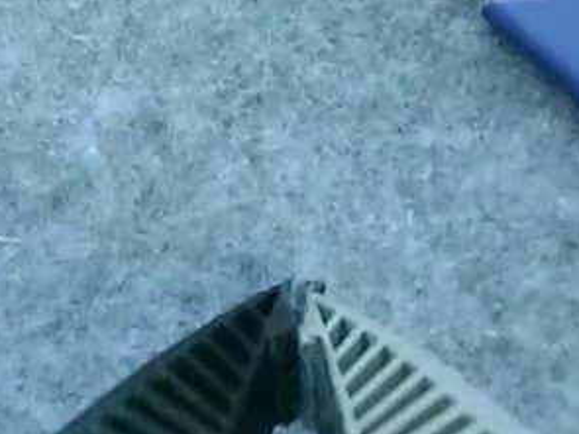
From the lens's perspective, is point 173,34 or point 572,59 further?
point 173,34

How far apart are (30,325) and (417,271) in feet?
0.208

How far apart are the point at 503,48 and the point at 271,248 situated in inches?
1.85

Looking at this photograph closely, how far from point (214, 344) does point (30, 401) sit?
0.047 m

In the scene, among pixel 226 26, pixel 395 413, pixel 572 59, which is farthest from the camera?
pixel 226 26

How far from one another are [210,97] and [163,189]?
1.7 cm

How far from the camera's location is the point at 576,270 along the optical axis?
0.422 ft

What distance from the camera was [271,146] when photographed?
0.457 feet

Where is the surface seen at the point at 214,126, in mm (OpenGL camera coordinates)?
(-12, 14, -141)

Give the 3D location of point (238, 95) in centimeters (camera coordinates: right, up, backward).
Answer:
(-0.8, 1.9, -14.1)

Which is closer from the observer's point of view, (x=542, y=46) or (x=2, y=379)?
(x=542, y=46)

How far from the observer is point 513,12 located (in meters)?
0.124

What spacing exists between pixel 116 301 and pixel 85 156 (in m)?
0.024

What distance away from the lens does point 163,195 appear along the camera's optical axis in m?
0.143

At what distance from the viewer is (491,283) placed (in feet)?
0.431

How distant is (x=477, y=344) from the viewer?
13.2 centimetres

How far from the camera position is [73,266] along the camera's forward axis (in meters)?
0.146

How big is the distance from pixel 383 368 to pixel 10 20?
0.088 m

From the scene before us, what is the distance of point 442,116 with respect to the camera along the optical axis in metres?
0.134

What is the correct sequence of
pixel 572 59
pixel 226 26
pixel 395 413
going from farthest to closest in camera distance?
1. pixel 226 26
2. pixel 572 59
3. pixel 395 413

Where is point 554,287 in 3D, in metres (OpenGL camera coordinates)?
(0.039, -0.010, -0.129)

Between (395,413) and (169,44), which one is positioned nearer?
(395,413)

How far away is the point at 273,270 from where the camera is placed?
0.455 feet
